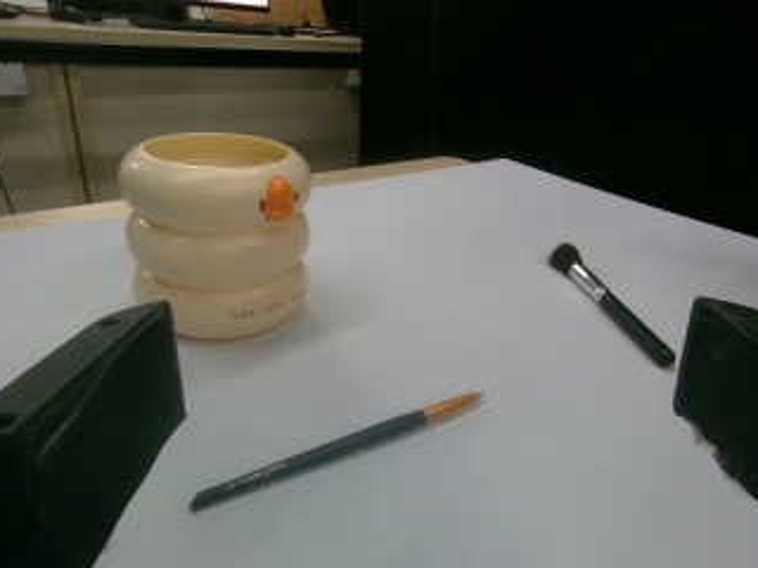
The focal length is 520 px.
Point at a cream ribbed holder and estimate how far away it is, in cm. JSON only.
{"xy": [214, 185], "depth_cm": 24.9}
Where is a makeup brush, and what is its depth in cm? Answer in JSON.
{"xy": [567, 261], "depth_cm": 41.5}
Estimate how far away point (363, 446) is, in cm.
23.1
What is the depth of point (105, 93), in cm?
136.0
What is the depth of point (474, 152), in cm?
142.7
